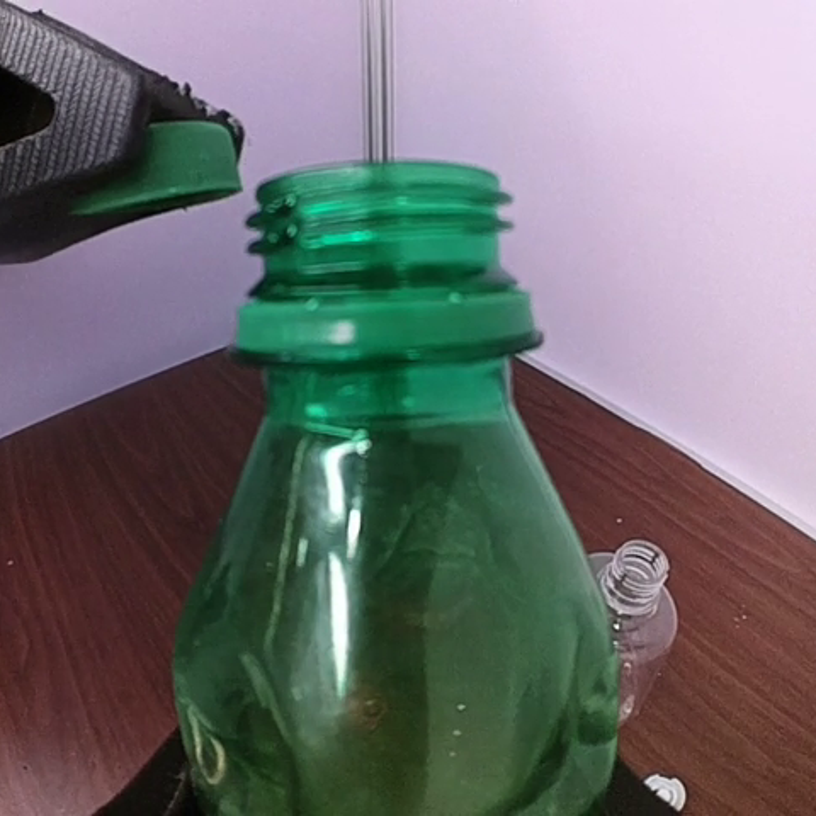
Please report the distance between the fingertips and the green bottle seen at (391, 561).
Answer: 2.1 inches.
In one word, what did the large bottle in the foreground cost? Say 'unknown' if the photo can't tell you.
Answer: Unknown
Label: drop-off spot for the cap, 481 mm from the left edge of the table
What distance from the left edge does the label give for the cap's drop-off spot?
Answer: The label gives 481 mm.
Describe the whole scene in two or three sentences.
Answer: An open, see-through green bottle fills the middle of the view, with a black gripper finger holding a green cap at the upper left. Behind it is a dark reddish-brown wood-look surface meeting pale walls. A smaller clear bottle without a cap sits on the surface at the right, near a small white object.
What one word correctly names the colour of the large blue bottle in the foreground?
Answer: Green
